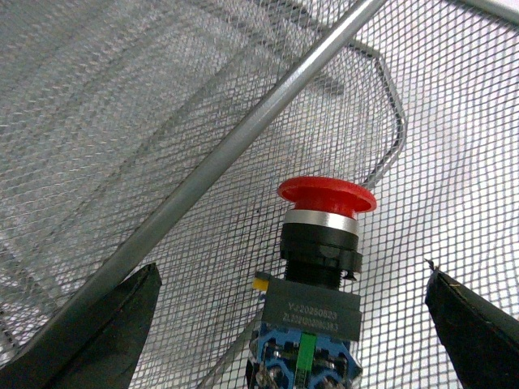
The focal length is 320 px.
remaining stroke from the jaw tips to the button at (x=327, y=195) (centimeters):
2
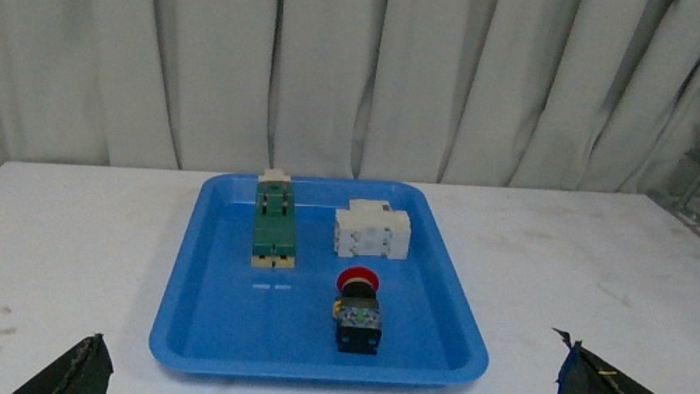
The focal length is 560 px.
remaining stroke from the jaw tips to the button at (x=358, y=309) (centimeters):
29
